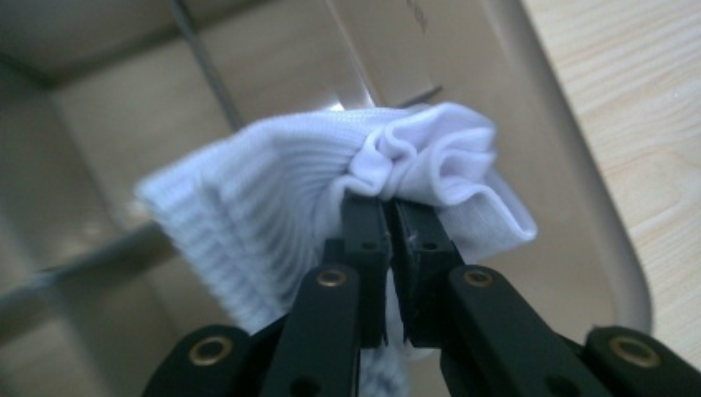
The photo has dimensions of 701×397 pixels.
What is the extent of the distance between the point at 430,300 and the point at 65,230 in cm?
10.6

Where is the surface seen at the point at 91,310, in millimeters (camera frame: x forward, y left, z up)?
(98, 72, -31)

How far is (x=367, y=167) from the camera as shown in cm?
9.8

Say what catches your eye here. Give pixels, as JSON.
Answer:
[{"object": "white sock", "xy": [331, 191]}]

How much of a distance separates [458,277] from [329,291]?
2.6 cm

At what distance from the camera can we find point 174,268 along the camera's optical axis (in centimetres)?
13.9

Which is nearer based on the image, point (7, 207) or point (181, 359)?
point (181, 359)

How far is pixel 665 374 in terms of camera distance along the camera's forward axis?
50mm

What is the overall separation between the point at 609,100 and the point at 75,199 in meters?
0.226

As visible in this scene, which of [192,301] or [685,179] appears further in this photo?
[685,179]

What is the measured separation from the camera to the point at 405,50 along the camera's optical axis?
0.117 meters

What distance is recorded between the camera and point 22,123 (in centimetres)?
11.0

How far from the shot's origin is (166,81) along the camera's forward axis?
14.0 cm

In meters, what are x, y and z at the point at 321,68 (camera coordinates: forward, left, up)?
(0.150, 0.012, 0.054)

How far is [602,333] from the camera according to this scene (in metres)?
0.057

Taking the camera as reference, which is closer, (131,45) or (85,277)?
(85,277)

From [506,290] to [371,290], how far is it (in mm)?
27

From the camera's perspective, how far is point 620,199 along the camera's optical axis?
0.561 feet
